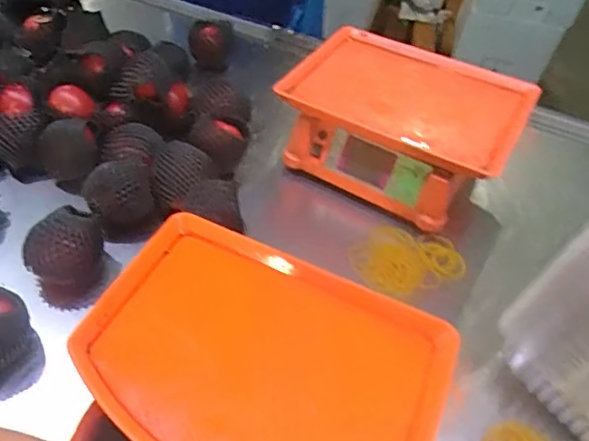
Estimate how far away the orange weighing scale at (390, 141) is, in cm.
81.9
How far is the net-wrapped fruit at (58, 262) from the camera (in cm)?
65.2
